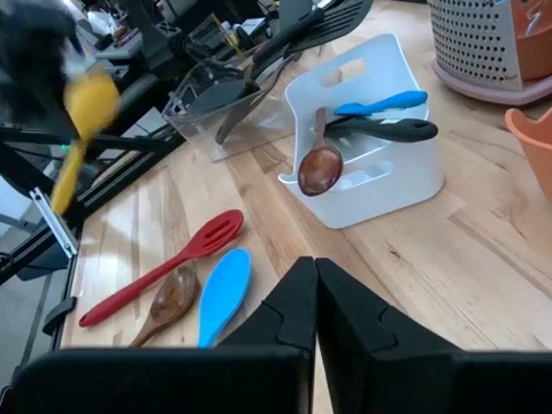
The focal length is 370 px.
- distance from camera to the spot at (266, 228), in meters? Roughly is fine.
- 0.44 meters
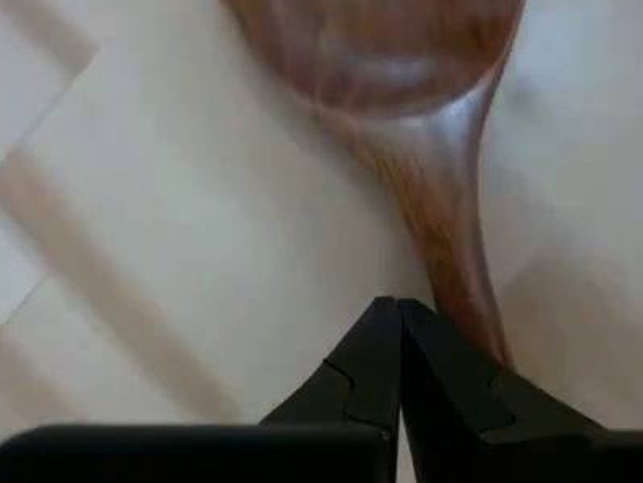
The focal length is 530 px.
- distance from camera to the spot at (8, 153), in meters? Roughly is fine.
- 0.12 meters
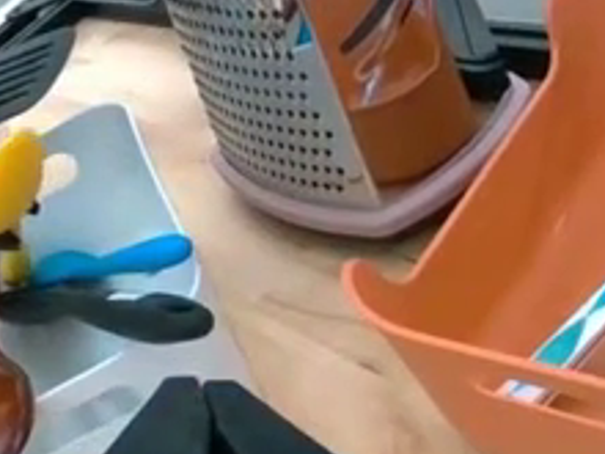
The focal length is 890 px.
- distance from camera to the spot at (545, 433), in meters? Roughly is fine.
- 0.28 meters
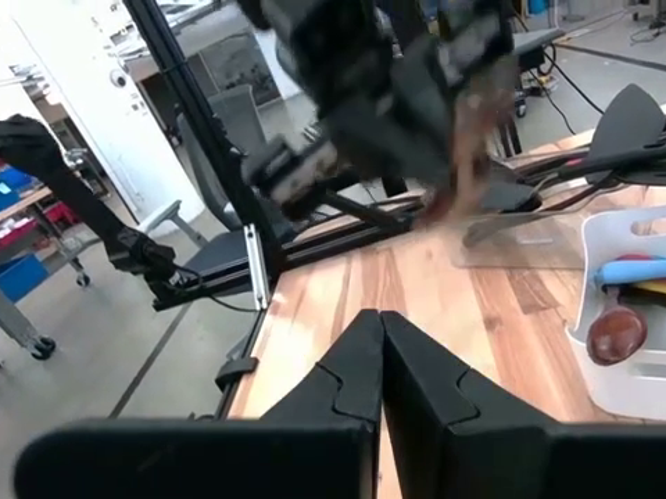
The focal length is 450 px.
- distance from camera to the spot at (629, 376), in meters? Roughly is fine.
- 0.33 meters
